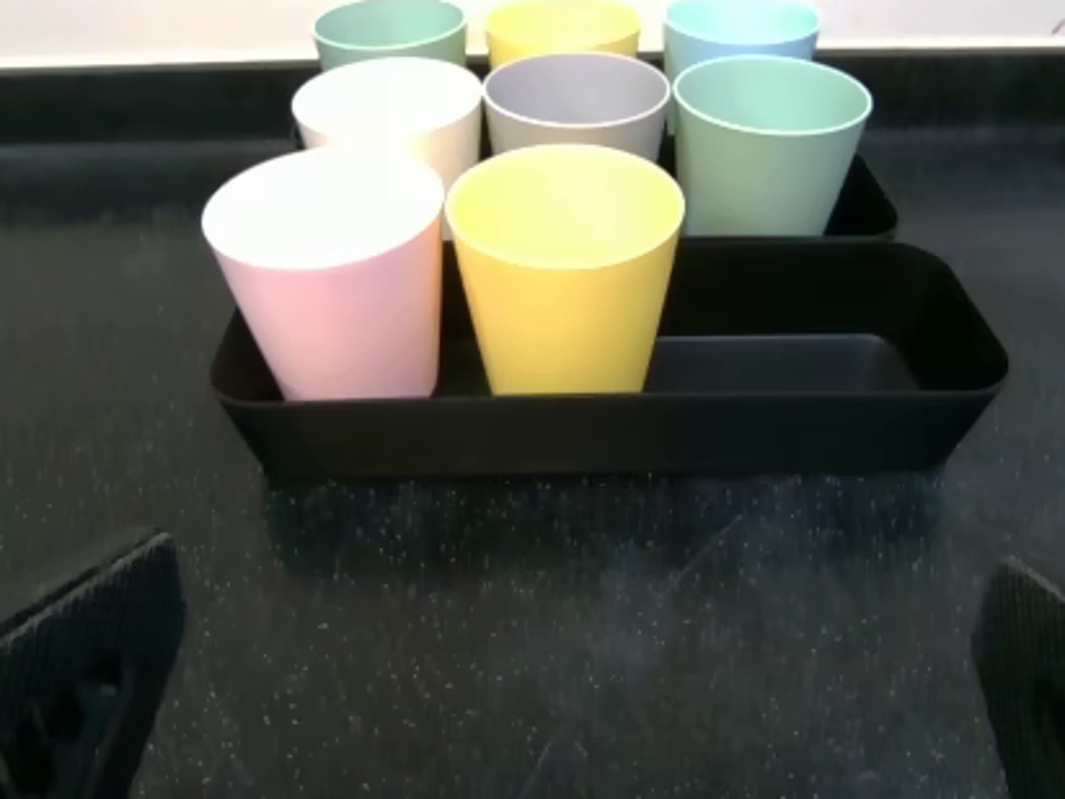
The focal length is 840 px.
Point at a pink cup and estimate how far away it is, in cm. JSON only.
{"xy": [329, 270], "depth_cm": 24.1}
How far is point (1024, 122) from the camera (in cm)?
48.5
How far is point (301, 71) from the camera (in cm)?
46.8
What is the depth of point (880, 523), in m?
0.28
